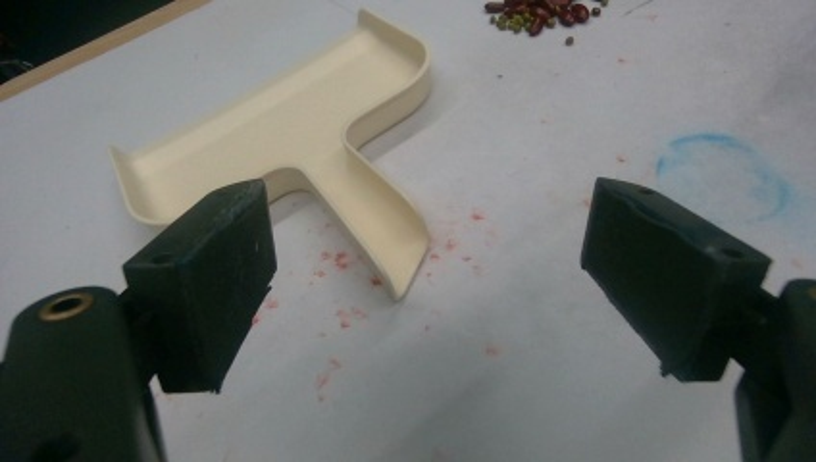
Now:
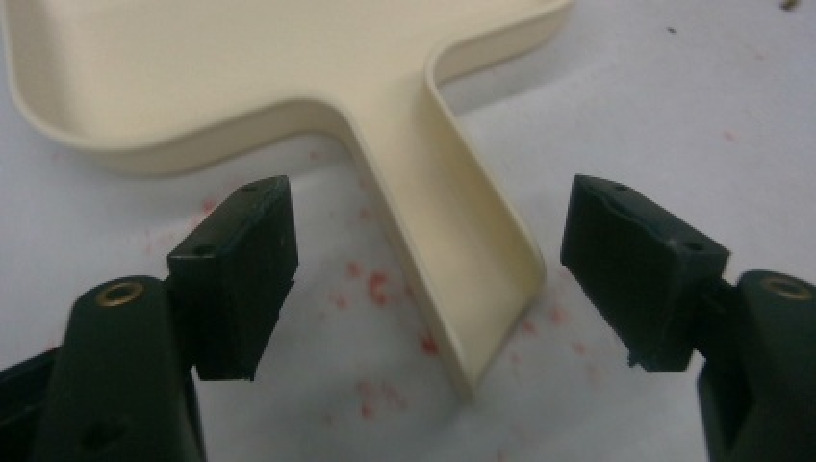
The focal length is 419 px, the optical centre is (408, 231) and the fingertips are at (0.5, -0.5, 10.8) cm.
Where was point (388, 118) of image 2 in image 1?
[334, 172]
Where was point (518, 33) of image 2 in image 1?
[402, 103]
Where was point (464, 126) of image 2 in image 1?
[377, 164]
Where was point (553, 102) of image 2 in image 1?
[432, 135]
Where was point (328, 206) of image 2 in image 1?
[306, 227]
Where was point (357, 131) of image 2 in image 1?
[311, 179]
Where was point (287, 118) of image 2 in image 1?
[275, 185]
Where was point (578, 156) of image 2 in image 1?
[452, 159]
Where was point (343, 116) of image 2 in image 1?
[301, 172]
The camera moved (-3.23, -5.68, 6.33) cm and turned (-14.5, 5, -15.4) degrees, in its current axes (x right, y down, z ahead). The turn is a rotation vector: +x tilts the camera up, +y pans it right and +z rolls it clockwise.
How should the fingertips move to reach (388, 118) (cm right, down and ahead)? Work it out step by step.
In image 1: (334, 172)
Lens distortion: small
Without the rotation = (334, 172) rotated by (14.5, -5, 15.4) degrees = (324, 31)
Disparity in y = 31 - 118 = -87 px
Pixels from centre = 31 - 231 = -200 px
Depth = (focal length × move down - pixels from centre × move ahead) / disparity = (419 × (-5.68) - (-200) × 6.33) / (-87) = (-2379.92 - (-1266)) / (-87) = -1113.92 / (-87) = 12.8 cm
Right of the camera = (x - centre x) × depth / focal length = (388 - 408) × 12.8 / 419 = -0.6 cm
Down from the camera = (y - centre y) × depth / focal length = (118 - 231) × 12.8 / 419 = -3.5 cm
From the fingertips = (right, down, depth) - fingertips = (-0.6, -3.5, 12.8) - (0.5, -0.5, 10.8) = (-1.1, -3.0, 2.0) cm
Between the fingers? no
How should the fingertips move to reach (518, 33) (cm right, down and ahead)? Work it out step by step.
In image 1: (402, 103)
Lens distortion: small
Without the rotation = (402, 103) rotated by (14.5, -5, 15.4) degrees = (417, -26)
Disparity in x = 417 - 518 = -101 px
Pixels from centre = 417 - 408 = 9 px
Depth = (focal length × move right - pixels from centre × move ahead) / disparity = (419 × (-3.23) - 9 × 6.33) / (-101) = (-1353.37 - 56.97) / (-101) = -1410.34 / (-101) = 14.0 cm
Right of the camera = (x - centre x) × depth / focal length = (518 - 408) × 14.0 / 419 = 3.7 cm
Down from the camera = (y - centre y) × depth / focal length = (33 - 231) × 14.0 / 419 = -6.6 cm
From the fingertips = (right, down, depth) - fingertips = (3.7, -6.6, 14.0) - (0.5, -0.5, 10.8) = (3.2, -6.1, 3.2) cm
Between the fingers? no
